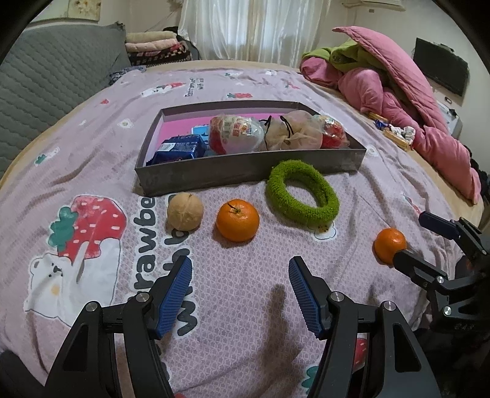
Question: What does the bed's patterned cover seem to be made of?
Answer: It seems to be made of soft fabric.

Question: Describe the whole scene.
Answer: A bed in a bright room is covered with a pale pinkish sheet printed with strawberries and cartoon animals. On it are a shallow box of wrapped items, a walnut, small orange fruits and a fuzzy ring, with a pink blanket bunched up further back. Black robotic gripper parts reach in from the bottom and right, and folded textiles, a curtained window and a dark screen are in the background.

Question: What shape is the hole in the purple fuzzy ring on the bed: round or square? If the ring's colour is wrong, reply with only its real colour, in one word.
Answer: Green

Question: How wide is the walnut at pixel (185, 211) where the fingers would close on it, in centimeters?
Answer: 3.3cm

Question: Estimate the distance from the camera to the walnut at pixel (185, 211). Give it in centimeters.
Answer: 15.3cm

